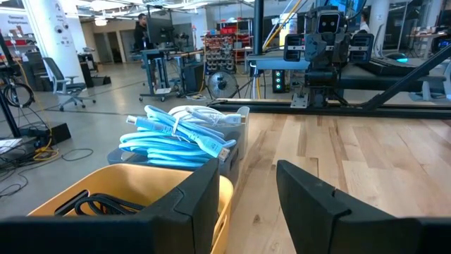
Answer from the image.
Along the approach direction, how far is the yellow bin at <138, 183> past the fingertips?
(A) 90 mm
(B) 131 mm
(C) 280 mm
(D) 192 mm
(D) 192 mm
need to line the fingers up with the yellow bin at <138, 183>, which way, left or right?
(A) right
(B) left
(B) left
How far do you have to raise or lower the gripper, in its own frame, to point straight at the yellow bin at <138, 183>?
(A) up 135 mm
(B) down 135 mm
(B) down 135 mm
